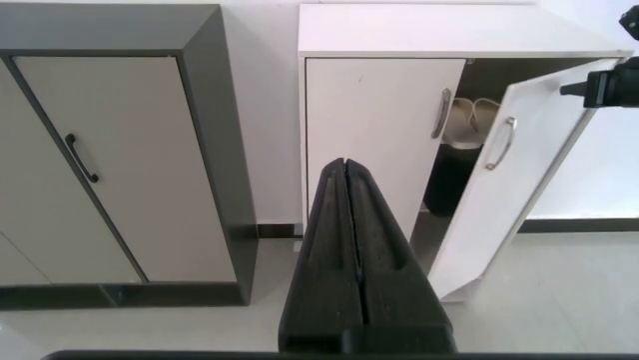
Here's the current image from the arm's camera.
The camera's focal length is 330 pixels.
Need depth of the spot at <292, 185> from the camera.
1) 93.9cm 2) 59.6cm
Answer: 1
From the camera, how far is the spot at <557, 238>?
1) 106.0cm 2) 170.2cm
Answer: 1
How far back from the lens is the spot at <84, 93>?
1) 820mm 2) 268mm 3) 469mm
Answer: 3
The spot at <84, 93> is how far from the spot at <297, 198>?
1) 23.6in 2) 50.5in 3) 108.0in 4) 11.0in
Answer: 1
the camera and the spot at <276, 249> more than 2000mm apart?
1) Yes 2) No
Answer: 2
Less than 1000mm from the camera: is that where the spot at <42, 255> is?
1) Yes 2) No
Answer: 1
